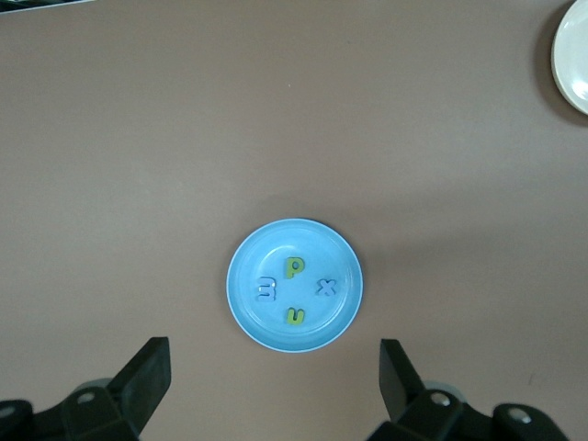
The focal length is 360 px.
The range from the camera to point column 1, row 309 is 53.8 cm.
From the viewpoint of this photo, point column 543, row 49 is 54.0 cm away.
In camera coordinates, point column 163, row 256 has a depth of 54.1 cm.
